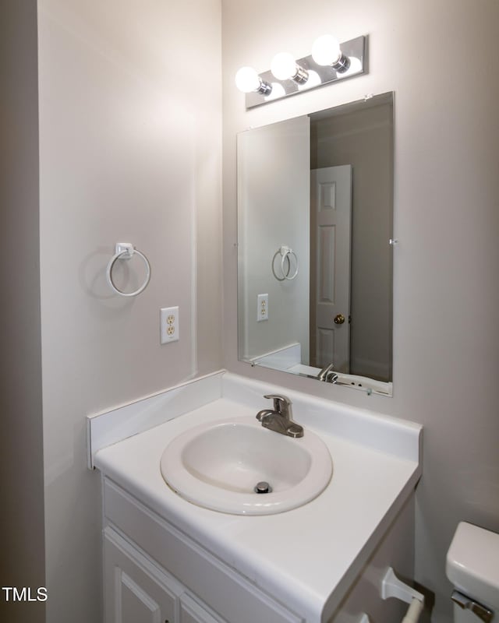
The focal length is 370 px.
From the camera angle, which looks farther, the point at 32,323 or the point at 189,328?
the point at 189,328

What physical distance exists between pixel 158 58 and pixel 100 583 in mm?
1612

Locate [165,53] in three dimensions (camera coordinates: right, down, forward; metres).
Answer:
(-0.27, -0.83, 1.19)

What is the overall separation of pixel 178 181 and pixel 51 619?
1.32 meters

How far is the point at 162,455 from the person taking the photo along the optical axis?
3.31ft

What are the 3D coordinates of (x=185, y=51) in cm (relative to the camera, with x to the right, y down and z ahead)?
(-21, -88, 126)

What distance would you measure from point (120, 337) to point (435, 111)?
1.05 metres

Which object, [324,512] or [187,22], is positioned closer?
[324,512]

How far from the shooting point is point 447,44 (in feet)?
3.00

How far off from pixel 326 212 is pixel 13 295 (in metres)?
0.97

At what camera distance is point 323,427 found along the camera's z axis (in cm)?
117

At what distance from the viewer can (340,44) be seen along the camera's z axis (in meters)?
1.08

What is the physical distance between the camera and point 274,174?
4.37 ft

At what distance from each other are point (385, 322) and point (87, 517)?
3.34 ft

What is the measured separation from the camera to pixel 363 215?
110 centimetres

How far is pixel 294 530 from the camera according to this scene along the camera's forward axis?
0.75 meters

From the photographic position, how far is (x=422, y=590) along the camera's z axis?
104 cm

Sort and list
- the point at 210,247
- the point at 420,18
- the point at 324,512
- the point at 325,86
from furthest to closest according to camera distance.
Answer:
1. the point at 210,247
2. the point at 325,86
3. the point at 420,18
4. the point at 324,512

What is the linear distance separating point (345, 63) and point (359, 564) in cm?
124

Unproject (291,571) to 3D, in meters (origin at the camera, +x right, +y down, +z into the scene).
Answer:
(0.07, 0.45, 0.65)

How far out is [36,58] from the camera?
901 mm

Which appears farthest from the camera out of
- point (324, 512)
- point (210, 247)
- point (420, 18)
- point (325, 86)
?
point (210, 247)
